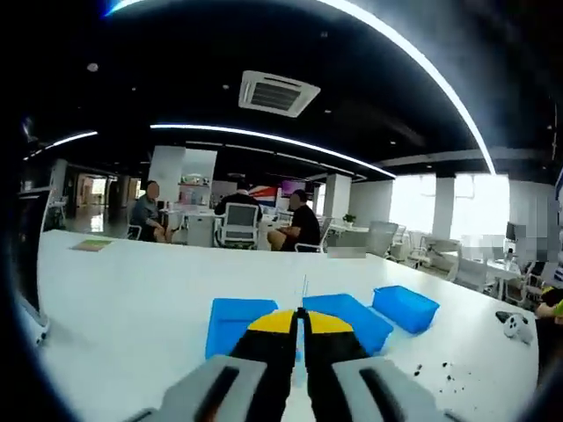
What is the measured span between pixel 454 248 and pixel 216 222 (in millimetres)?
5089

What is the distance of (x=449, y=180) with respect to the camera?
3.411m

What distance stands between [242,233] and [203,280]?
6.675 ft

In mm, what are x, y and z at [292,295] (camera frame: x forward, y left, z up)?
(497, 8, -187)

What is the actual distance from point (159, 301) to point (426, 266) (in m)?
4.542

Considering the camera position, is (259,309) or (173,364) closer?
(173,364)

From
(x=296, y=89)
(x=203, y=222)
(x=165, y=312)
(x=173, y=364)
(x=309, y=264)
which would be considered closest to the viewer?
(x=173, y=364)

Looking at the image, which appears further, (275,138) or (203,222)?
(275,138)

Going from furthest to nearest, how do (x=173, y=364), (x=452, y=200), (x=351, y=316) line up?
(x=452, y=200)
(x=351, y=316)
(x=173, y=364)

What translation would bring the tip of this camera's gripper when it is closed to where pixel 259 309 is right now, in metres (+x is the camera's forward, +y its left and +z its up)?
(0.214, 0.069, -0.110)

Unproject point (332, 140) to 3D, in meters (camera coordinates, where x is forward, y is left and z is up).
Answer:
(3.648, -0.801, 1.930)

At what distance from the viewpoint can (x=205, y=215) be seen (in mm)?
2708

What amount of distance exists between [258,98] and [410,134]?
267.4 centimetres

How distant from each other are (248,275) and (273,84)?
217.9cm

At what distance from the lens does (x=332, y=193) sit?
545.9 centimetres

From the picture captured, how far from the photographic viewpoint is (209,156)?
3502 mm

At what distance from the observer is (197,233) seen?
8.760 ft

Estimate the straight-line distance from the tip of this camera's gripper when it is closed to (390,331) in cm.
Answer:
25.8

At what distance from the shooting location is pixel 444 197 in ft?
11.739

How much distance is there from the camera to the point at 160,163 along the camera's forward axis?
3325 millimetres

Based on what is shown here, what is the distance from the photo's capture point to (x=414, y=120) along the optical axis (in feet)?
6.914

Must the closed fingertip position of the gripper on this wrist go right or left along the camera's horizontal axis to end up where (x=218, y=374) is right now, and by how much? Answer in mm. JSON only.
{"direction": "left", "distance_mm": 23}

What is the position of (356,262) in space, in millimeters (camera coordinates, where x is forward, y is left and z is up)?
(958, -334, -181)

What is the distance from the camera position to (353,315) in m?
0.377

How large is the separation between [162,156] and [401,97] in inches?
191.42

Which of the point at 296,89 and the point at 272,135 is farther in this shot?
the point at 272,135

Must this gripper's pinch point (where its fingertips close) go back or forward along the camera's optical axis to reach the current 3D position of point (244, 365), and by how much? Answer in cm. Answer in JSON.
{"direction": "back", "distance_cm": 7.4}
